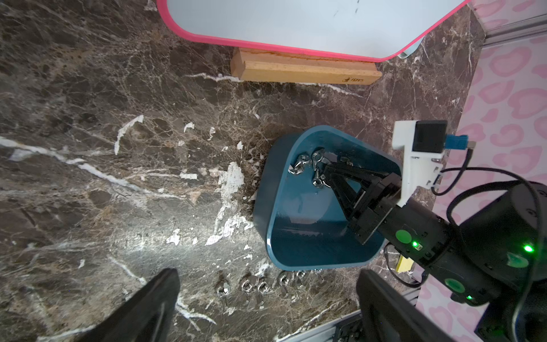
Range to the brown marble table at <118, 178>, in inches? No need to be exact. 7 in
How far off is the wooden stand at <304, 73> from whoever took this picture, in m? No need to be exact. 0.19 m
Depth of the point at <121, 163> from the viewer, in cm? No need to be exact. 18 cm
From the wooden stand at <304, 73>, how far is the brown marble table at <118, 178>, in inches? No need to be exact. 8 in
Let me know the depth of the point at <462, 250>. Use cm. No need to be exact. 18 cm
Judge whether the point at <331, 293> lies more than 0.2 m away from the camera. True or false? true
